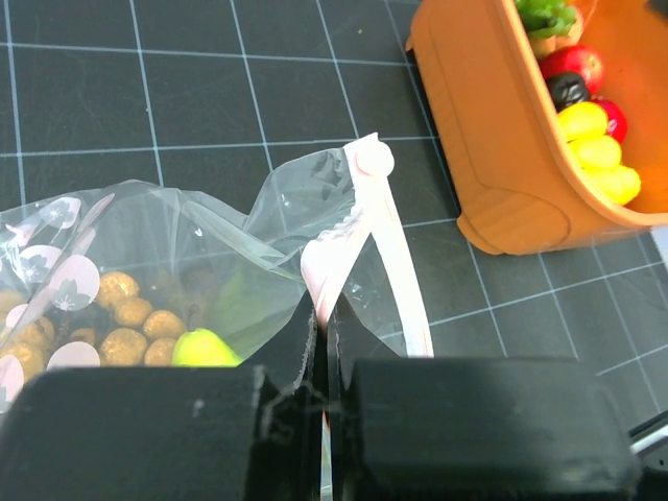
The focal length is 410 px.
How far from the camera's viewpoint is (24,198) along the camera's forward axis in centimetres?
32.2

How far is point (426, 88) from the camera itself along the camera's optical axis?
0.50 m

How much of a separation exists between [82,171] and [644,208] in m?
0.61

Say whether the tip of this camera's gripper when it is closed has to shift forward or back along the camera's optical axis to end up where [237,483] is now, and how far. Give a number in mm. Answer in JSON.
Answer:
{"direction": "back", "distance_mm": 116}

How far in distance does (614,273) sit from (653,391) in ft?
0.51

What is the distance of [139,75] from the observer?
38.8 centimetres

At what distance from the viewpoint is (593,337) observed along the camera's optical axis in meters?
0.50

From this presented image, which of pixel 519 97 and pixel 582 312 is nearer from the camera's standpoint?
pixel 519 97

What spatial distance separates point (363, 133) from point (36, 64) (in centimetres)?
31.7

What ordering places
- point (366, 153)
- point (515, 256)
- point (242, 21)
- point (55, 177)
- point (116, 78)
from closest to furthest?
1. point (366, 153)
2. point (55, 177)
3. point (116, 78)
4. point (242, 21)
5. point (515, 256)

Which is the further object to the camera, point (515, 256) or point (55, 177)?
point (515, 256)

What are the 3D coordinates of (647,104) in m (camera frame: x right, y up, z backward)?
(0.383, 0.181, -0.496)

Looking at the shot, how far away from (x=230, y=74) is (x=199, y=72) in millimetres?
30

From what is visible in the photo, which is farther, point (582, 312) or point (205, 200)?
point (582, 312)

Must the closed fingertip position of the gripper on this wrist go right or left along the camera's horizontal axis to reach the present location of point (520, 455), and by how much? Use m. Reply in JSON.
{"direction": "right", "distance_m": 0.017}

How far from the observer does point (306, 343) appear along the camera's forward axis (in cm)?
9.7

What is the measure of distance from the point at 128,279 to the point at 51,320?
60mm

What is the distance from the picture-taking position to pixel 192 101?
40.0cm

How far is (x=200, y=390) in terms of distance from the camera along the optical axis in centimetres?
3.3

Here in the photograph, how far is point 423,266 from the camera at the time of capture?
441 mm

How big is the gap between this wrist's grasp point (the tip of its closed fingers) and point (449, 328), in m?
0.31

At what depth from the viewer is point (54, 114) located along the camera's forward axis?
349 mm

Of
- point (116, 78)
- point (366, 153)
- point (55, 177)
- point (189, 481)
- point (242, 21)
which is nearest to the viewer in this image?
point (189, 481)

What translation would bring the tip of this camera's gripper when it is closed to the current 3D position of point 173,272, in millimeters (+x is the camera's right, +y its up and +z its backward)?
(-132, 1, -193)

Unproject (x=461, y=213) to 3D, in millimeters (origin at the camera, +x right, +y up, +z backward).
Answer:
(150, 46, -483)

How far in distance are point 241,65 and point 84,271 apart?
26.3cm

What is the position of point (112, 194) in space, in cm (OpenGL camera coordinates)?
(-19.0, 4.9, -34.6)
